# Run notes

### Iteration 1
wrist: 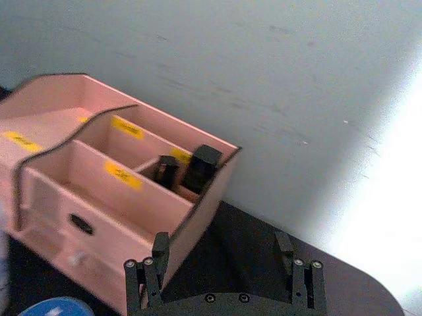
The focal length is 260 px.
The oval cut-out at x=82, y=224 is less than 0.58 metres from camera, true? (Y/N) Y

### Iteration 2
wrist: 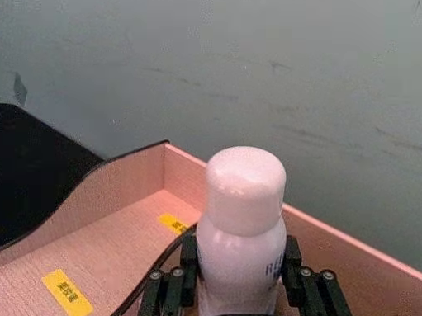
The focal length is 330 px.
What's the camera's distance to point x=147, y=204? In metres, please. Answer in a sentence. From where the picture was taken, point x=147, y=204 is about 0.33 metres away.
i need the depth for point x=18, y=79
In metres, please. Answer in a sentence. Seen from the camera, point x=18, y=79 lies at a depth of 0.70 metres.
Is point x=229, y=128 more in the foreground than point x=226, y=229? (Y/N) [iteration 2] N

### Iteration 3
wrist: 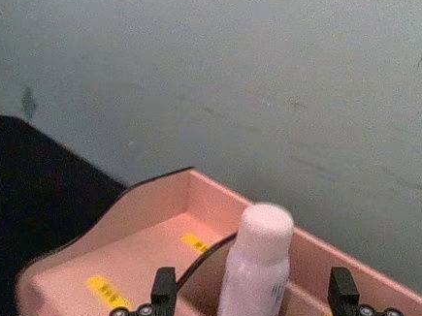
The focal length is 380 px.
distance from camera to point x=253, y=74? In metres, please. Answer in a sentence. In this image, the depth of point x=253, y=74 is roughly 0.42 metres.
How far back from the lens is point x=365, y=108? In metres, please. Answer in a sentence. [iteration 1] Point x=365, y=108 has a depth from the camera of 0.36 metres.
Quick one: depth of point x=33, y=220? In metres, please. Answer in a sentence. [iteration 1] The depth at point x=33, y=220 is 0.28 metres.
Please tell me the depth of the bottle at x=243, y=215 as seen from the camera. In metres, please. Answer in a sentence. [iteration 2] The distance between the lens and the bottle at x=243, y=215 is 0.12 metres.
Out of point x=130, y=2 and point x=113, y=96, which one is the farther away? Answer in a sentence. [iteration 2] Looking at point x=130, y=2 and point x=113, y=96, the one further back is point x=113, y=96.
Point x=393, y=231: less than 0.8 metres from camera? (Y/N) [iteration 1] Y
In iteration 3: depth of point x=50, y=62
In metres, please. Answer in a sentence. The distance between the lens and point x=50, y=62 is 0.72 metres.
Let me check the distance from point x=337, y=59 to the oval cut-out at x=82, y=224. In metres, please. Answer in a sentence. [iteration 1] The direct distance between point x=337, y=59 and the oval cut-out at x=82, y=224 works out to 0.37 metres.
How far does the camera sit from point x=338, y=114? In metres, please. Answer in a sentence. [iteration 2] From the look of it, point x=338, y=114 is 0.28 metres from the camera.
